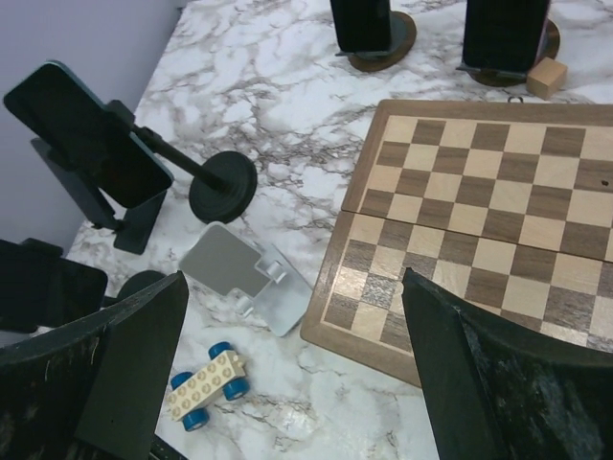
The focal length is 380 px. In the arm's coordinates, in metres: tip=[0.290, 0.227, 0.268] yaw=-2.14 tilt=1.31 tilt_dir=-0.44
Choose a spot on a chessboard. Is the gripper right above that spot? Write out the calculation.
Chessboard: pixel (486, 196)
Going straight down, the gripper lands at: (420, 347)
Error right in the picture ≈ 0.082 m
Error up in the picture ≈ 0.127 m
Picture right, in the arm's axes = (cos(yaw), sin(yaw)) = (cos(-2.14), sin(-2.14)) = (-0.539, -0.842)
Picture up, in the arm's axes = (-sin(yaw), cos(yaw)) = (0.842, -0.539)
Move = error right × picture right + error up × picture up = 0.082 × (-0.539, -0.842) + 0.127 × (0.842, -0.539) = (0.063, -0.137) m
Target = tip + move = (0.290, 0.227) + (0.063, -0.137) = (0.353, 0.090) m
Distance to move = √(0.063² + (-0.137)²) = 0.151 m
Lined up (within 0.02 m)? 0.151 ≥ 0.02, so no
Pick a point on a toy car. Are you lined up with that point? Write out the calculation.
Toy car: pixel (196, 390)
Going straight down, the gripper lands at: (420, 347)
Error right in the picture ≈ -0.247 m
Error up in the picture ≈ -0.035 m
Picture right, in the arm's axes = (cos(yaw), sin(yaw)) = (cos(-2.14), sin(-2.14)) = (-0.539, -0.842)
Picture up, in the arm's axes = (-sin(yaw), cos(yaw)) = (0.842, -0.539)
Move = error right × picture right + error up × picture up = -0.247 × (-0.539, -0.842) + (-0.035) × (0.842, -0.539) = (0.104, 0.227) m
Target = tip + move = (0.290, 0.227) + (0.104, 0.227) = (0.394, 0.454) m
Distance to move = √(0.104² + 0.227²) = 0.250 m
Lined up (within 0.02 m)? 0.250 ≥ 0.02, so no
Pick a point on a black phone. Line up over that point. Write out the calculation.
Black phone: pixel (362, 24)
Going straight down, the gripper lands at: (420, 347)
Error right in the picture ≈ -0.006 m
Error up in the picture ≈ 0.354 m
Picture right, in the arm's axes = (cos(yaw), sin(yaw)) = (cos(-2.14), sin(-2.14)) = (-0.539, -0.842)
Picture up, in the arm's axes = (-sin(yaw), cos(yaw)) = (0.842, -0.539)
Move = error right × picture right + error up × picture up = -0.006 × (-0.539, -0.842) + 0.354 × (0.842, -0.539) = (0.301, -0.186) m
Target = tip + move = (0.290, 0.227) + (0.301, -0.186) = (0.591, 0.041) m
Distance to move = √(0.301² + (-0.186)²) = 0.354 m
Lined up already (within 0.02 m)? 0.354 ≥ 0.02, so no
